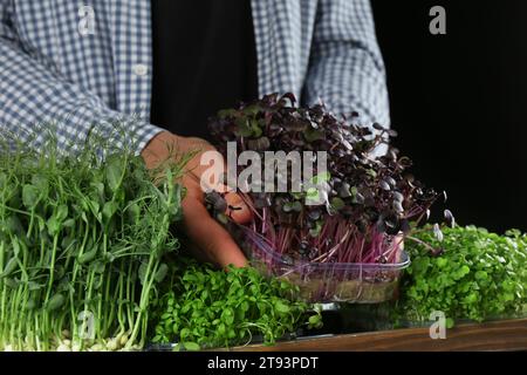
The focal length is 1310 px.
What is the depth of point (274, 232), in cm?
132.2
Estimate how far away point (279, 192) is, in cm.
130.0
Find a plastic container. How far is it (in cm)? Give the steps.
Location: (329, 275)
Edges: (248, 257), (397, 288)
Apparent size = √((397 - 248)² + (288 - 257)²) = 152 px
True size ≈ 15.2 cm
Depth = focal length × true size / apparent size = 1310 × 15.2 / 152 = 131.0 cm
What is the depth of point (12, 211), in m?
1.229
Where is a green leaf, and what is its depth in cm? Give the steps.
Location: (114, 174)
Edges: (114, 192), (115, 157)
Apparent size = √((115 - 114)² + (192 - 157)²) = 35 px
True size ≈ 3.4 cm
Depth = focal length × true size / apparent size = 1310 × 3.4 / 35 = 127.3 cm
